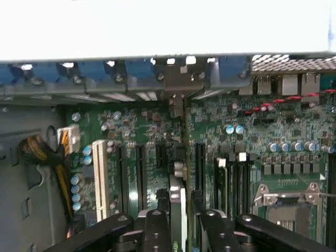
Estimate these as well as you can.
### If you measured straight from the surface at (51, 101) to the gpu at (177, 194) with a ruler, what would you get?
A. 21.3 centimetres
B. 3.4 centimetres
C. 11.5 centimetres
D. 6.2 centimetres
C

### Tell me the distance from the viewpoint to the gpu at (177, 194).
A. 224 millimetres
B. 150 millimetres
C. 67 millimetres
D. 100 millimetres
B

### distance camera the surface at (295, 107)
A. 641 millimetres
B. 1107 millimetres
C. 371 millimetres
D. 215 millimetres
D

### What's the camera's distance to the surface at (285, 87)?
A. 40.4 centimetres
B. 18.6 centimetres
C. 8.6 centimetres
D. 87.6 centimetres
B

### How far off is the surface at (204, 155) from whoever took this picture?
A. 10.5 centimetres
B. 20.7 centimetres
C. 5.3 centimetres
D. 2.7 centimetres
B

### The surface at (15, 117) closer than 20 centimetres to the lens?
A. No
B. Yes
B

